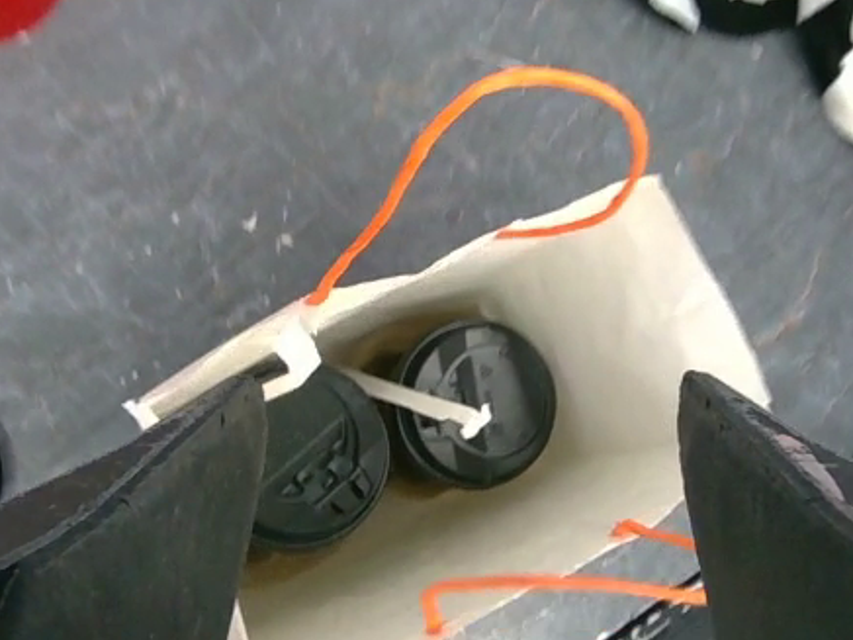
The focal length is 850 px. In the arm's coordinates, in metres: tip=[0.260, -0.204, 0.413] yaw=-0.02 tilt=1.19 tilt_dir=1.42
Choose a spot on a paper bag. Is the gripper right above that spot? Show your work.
Paper bag: at (589, 274)
Where the gripper would land: (291, 481)
Error right in the picture ≈ 0.121 m
Error up in the picture ≈ 0.090 m
Picture right, in the arm's axes = (cos(yaw), sin(yaw)) = (cos(-0.02), sin(-0.02)) = (1.000, -0.020)
Picture up, in the arm's axes = (-sin(yaw), cos(yaw)) = (0.020, 1.000)
Move = error right × picture right + error up × picture up = 0.121 × (1.000, -0.020) + 0.090 × (0.020, 1.000) = (0.123, 0.088) m
Target = tip + move = (0.260, -0.204) + (0.123, 0.088) = (0.383, -0.116) m
Length of the move = √(0.123² + 0.088²) = 0.151 m
Lined up (within 0.02 m)? 0.151 ≥ 0.02, so no
